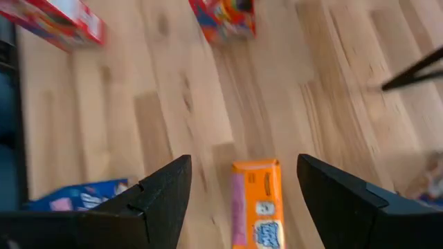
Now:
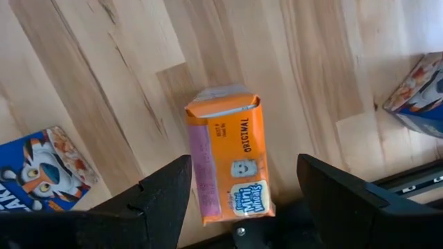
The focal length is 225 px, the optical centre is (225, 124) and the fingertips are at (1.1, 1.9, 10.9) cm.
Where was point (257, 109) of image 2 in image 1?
[276, 167]
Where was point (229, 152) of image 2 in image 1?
[256, 194]
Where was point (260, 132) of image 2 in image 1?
[278, 184]
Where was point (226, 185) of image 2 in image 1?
[252, 219]
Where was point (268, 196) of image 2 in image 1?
[282, 236]
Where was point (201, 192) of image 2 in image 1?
[234, 223]
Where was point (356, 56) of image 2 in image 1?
[371, 146]
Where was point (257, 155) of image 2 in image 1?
[275, 200]
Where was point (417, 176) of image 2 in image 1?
out of view
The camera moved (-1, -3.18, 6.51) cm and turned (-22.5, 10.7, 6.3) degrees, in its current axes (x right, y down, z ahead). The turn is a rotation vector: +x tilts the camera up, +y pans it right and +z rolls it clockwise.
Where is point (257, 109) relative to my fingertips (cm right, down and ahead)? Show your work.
Same point in image 1: (276, 167)
Lens distortion: small
Corrected for the turn = (276, 167) rotated by (22.5, -10.7, -6.3) degrees = (232, 74)
Disparity in y = 74 − 109 = -35 px
Pixels from centre = 74 − 124 = -50 px
Depth = (focal length × move down − pixels from centre × move ahead) ÷ disparity = (225 × (-3.18) − (-50) × 6.51) ÷ (-35) = (-715.5 − (-325.5)) ÷ (-35) = -390 ÷ (-35) = 11.1 cm
Right of the camera = (x − centre x) × depth ÷ focal length = (257 − 225) × 11.1 ÷ 225 = 1.6 cm
Down from the camera = (y − centre y) × depth ÷ focal length = (109 − 124) × 11.1 ÷ 225 = -0.7 cm
From the fingertips = (right, down, depth) − fingertips = (1.6, -0.7, 11.1) − (1.1, 1.9, 10.9) = (0.5, -2.6, 0.2) cm
Would the fingertips close on that exact spot? no
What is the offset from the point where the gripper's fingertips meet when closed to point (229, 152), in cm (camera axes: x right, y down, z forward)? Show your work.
Same point in image 1: (256, 194)
Lens distortion: small
Corrected for the turn = (256, 194) rotated by (22.5, -10.7, -6.3) degrees = (215, 102)
Disparity in y = 102 − 152 = -50 px
Pixels from centre = 102 − 124 = -22 px
Depth = (focal length × move down − pixels from centre × move ahead) ÷ disparity = (225 × (-3.18) − (-22) × 6.51) ÷ (-50) = (-715.5 − (-143.22)) ÷ (-50) = -572.28 ÷ (-50) = 11.4 cm
Right of the camera = (x − centre x) × depth ÷ focal length = (229 − 225) × 11.4 ÷ 225 = 0.2 cm
Down from the camera = (y − centre y) × depth ÷ focal length = (152 − 124) × 11.4 ÷ 225 = 1.4 cm
From the fingertips = (right, down, depth) − fingertips = (0.2, 1.4, 11.4) − (1.1, 1.9, 10.9) = (-0.9, -0.5, 0.5) cm
Would the fingertips close on that exact spot? maybe
